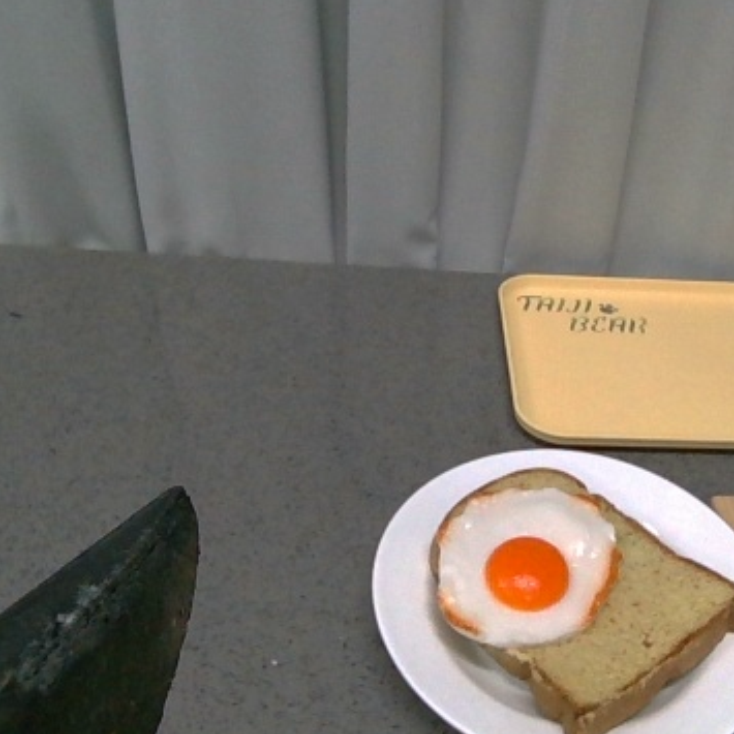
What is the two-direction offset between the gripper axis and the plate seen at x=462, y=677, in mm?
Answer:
9 millimeters left; 241 millimeters down
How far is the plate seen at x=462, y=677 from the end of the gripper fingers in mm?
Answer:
297 millimeters
